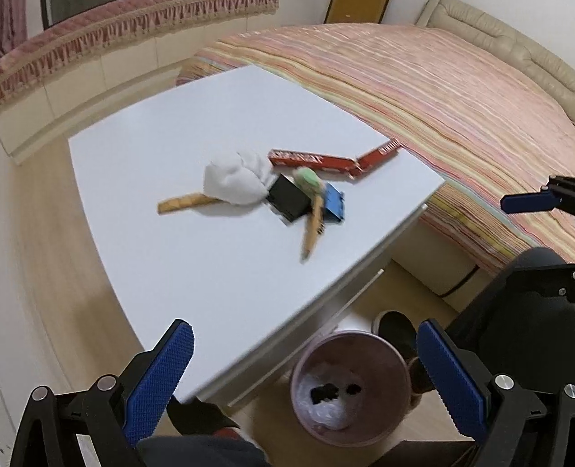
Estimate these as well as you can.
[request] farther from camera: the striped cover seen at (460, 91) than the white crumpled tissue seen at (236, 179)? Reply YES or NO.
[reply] YES
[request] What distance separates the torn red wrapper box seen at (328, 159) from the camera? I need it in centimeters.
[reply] About 26.5 cm
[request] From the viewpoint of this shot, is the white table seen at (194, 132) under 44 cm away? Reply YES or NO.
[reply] YES
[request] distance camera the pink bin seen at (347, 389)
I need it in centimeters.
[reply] About 55.2 cm
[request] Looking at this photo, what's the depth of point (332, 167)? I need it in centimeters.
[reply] About 26.1 cm
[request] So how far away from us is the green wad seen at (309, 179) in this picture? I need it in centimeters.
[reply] About 23.6 cm
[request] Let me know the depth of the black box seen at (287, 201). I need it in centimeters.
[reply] About 23.5 cm
